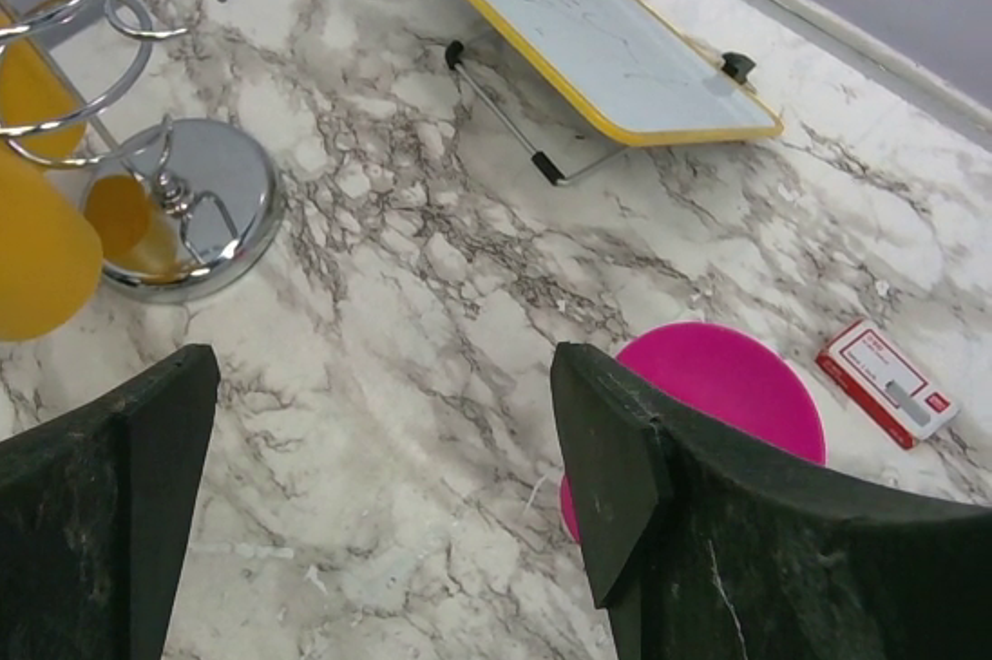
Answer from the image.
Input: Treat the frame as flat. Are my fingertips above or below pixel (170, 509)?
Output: Above.
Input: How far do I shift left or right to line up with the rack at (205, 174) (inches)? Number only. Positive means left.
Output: 5.5
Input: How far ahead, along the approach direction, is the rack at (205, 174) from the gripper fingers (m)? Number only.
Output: 0.296
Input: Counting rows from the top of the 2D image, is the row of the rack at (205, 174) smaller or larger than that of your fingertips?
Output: Smaller.
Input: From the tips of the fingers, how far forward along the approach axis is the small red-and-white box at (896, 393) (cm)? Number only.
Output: 11.9
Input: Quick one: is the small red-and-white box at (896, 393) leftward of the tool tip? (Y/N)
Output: N.
